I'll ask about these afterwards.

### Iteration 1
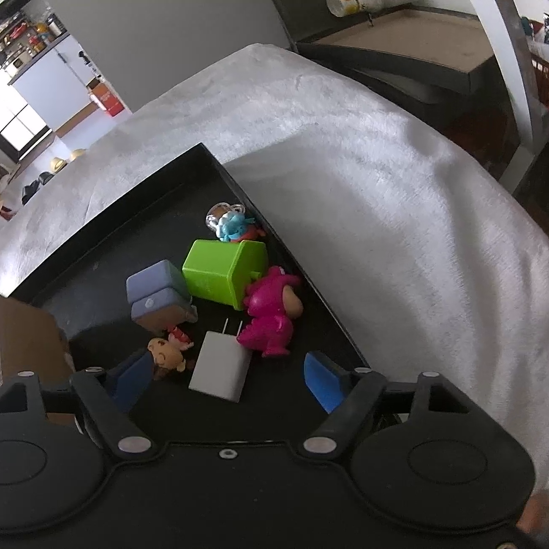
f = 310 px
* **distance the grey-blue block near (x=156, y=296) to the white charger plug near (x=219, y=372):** 3.1 in.

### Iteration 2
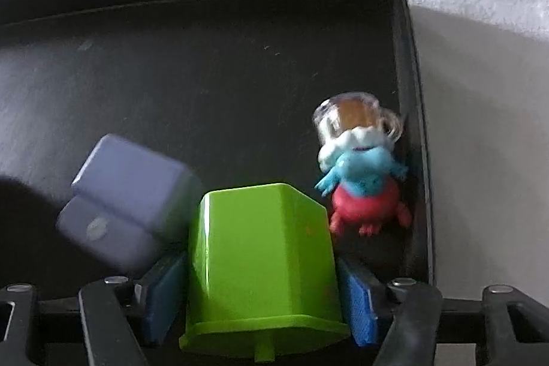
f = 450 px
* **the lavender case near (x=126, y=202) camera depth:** 6.2 in.
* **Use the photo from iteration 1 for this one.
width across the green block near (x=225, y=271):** 2.3 in.
